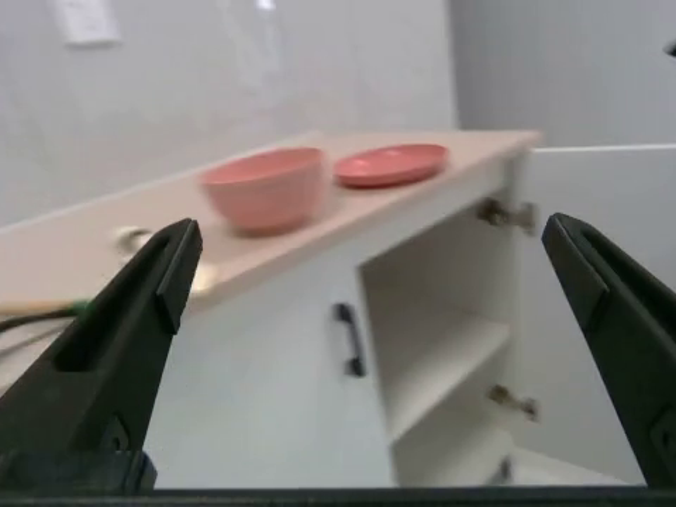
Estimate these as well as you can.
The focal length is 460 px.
[request] Determine the distance from the surface at column 400, row 314 to the bowl seen at column 264, row 189. [m] Answer in JSON.
[reply] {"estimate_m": 0.635}
[request] The surface at column 633, row 333 and the bowl seen at column 264, row 189: which one is nearer to the camera? Answer in JSON.
[reply] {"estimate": "surface at column 633, row 333"}
[request] Pick the nearer of the surface at column 652, row 176 and the surface at column 24, row 185. Answer in JSON.
[reply] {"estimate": "surface at column 652, row 176"}
[request] Is distance camera to the surface at column 600, row 288 smaller than 0.2m? Answer in JSON.
[reply] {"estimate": true}
[request] I want to know how far the surface at column 400, row 314 is from the camera. [m] Answer in JSON.
[reply] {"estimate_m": 1.058}
[request] For this image, determine the depth of the surface at column 480, row 237. [m] Answer in JSON.
[reply] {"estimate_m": 0.864}
[request] How far is the surface at column 604, row 257 from where the picture was taken? [m] Answer in JSON.
[reply] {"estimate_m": 0.110}
